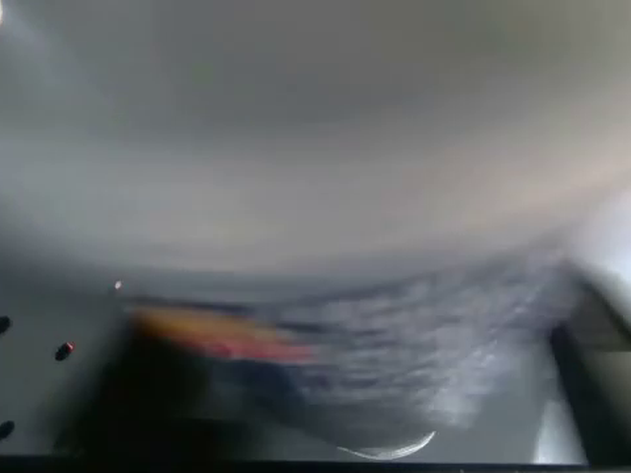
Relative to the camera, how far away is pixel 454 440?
18.7cm

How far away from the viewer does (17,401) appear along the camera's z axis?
4.99 inches

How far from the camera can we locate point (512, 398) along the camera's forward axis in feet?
0.633

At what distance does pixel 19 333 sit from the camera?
121 millimetres

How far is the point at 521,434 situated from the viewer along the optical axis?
18.5 centimetres

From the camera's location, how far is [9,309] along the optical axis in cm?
11.6
